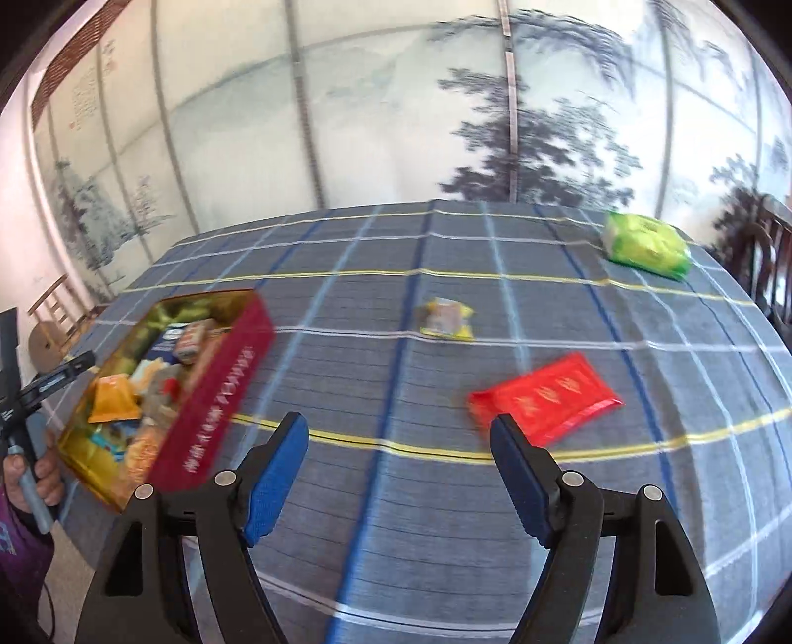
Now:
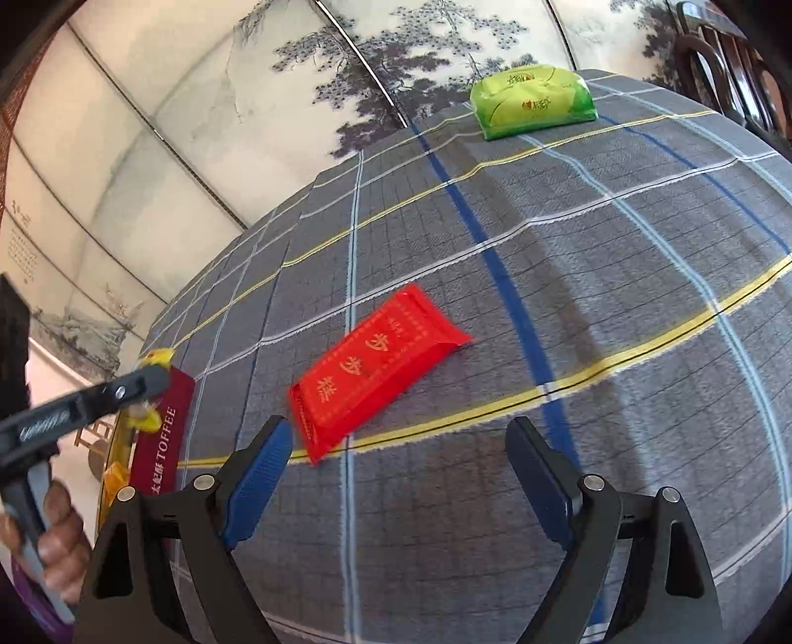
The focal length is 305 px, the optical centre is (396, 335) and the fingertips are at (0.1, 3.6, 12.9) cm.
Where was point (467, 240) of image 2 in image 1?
[607, 336]
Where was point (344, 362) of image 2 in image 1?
[540, 390]
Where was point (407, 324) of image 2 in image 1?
[589, 380]
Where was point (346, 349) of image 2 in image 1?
[539, 381]
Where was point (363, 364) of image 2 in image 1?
[561, 397]
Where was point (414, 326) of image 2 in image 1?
[595, 384]
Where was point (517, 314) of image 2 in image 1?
[644, 398]
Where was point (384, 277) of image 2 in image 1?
[547, 335]
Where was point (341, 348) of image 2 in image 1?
[533, 378]
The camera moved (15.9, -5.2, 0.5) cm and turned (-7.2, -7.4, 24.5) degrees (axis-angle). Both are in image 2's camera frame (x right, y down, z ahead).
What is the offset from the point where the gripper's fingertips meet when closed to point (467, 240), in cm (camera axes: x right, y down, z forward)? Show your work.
In image 1: (607, 336)
Lens distortion: too large to triangulate
Depth ≈ 20.1 cm
Right of the camera ≈ 4.9 cm
Down from the camera ≈ -6.6 cm
From the fingertips = (right, down, depth) - fingertips = (4.9, -6.6, 20.1) - (0.1, 3.6, 12.9) = (4.8, -10.2, 7.2) cm
Would closing now pinch that exact spot? no
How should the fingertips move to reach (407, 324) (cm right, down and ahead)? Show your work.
In image 1: (589, 380)
Lens distortion: too large to triangulate
Depth ≈ 16.6 cm
Right of the camera = (x - centre x) × depth / focal length = (407 - 396) × 16.6 / 305 = 0.6 cm
Down from the camera = (y - centre y) × depth / focal length = (324 - 335) × 16.6 / 305 = -0.6 cm
From the fingertips = (right, down, depth) - fingertips = (0.6, -0.6, 16.6) - (0.1, 3.6, 12.9) = (0.5, -4.2, 3.7) cm
Would closing now pinch that exact spot? no
